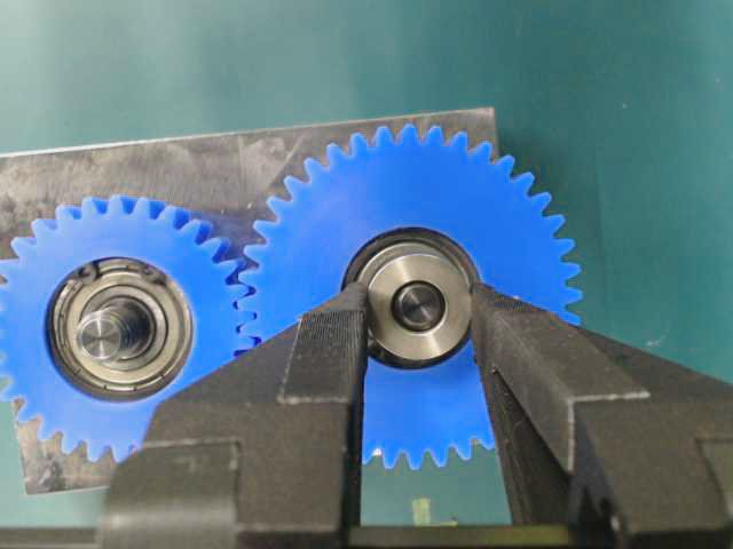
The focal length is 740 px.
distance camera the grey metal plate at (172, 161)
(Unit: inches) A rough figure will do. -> Approximately 8in.
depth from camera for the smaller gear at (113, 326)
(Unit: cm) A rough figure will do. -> Roughly 16cm.
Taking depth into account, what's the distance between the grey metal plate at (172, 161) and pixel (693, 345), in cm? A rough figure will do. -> Around 18cm.
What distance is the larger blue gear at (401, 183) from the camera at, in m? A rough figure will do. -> Depth: 0.17m.
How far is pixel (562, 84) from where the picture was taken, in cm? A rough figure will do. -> I'd say 24cm.
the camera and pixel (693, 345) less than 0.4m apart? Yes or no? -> yes
